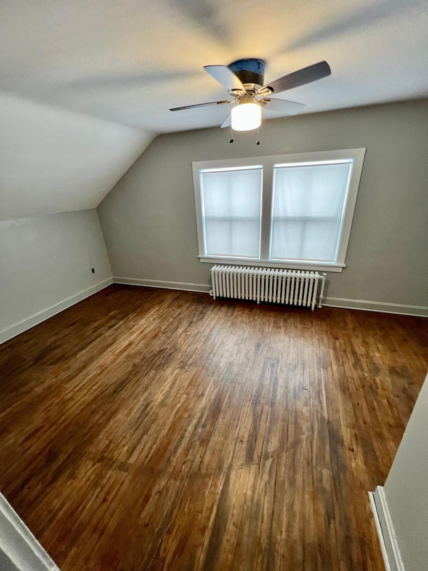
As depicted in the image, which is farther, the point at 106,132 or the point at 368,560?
the point at 106,132

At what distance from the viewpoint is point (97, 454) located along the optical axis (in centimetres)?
180

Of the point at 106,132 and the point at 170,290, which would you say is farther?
the point at 170,290

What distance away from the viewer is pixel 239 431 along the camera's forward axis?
1911 mm

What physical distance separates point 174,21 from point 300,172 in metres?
2.38

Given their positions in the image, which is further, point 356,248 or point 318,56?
point 356,248

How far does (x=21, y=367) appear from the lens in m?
2.69

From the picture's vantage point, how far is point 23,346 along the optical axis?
304 cm

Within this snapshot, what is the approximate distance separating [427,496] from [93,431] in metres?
2.13

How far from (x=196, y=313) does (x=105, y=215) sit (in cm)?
247

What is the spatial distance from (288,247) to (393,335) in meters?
1.71

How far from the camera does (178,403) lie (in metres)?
2.17

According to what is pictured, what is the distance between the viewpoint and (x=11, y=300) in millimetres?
3189

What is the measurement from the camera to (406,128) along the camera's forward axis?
262cm

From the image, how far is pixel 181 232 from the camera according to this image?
3975 mm

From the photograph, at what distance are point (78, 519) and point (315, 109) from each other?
13.4ft

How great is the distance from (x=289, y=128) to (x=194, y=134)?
49.8 inches

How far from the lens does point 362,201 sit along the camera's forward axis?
9.93 feet

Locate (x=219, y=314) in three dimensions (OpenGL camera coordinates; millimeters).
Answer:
(74, -426, -3570)

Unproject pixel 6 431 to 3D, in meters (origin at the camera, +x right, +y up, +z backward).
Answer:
(-1.71, -1.20, -1.99)

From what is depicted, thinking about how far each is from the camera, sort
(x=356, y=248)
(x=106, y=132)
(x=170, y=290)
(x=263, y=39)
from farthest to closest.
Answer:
(x=170, y=290) → (x=356, y=248) → (x=106, y=132) → (x=263, y=39)

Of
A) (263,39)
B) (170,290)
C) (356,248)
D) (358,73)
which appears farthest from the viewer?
(170,290)

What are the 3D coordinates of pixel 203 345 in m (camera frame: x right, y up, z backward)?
(-0.13, -0.72, -2.93)
